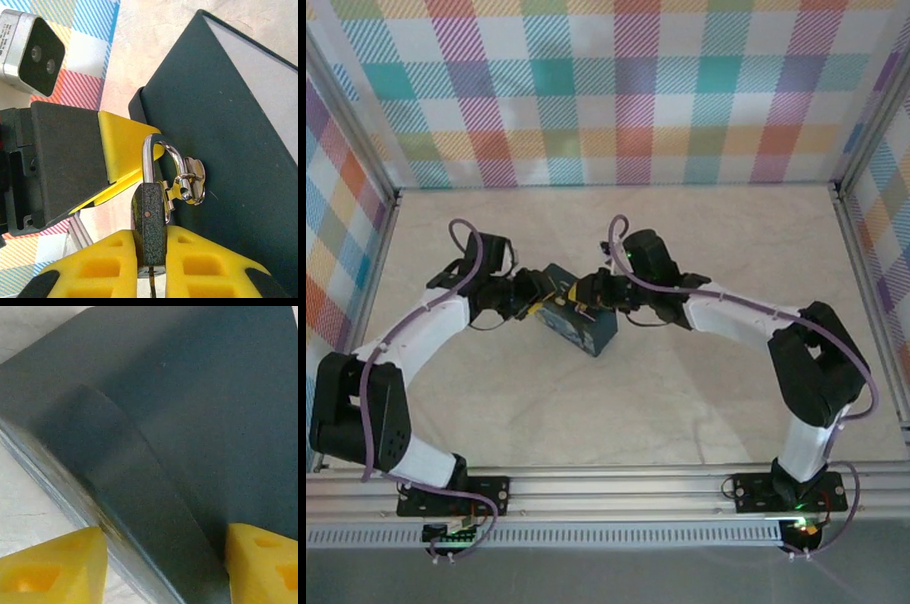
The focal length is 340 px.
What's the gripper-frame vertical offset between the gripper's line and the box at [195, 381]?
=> Up by 4.6 centimeters.
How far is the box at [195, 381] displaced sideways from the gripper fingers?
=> Right by 0.6 centimeters.
